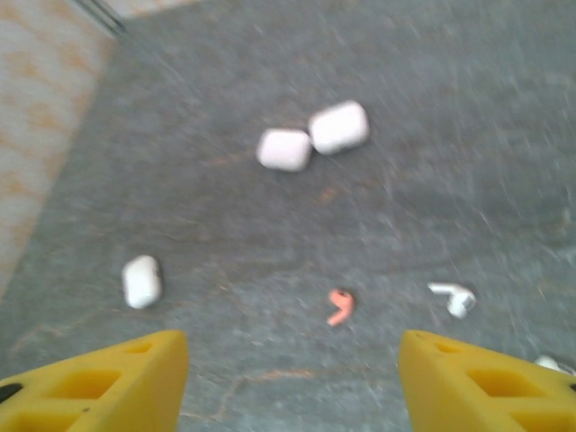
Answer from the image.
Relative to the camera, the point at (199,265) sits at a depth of 406 mm.
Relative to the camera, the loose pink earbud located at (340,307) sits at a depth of 308 mm.
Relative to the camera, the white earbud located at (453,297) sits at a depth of 268 mm.
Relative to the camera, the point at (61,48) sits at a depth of 696 mm.
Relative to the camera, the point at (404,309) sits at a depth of 289 mm.
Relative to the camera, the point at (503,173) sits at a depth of 288 mm.
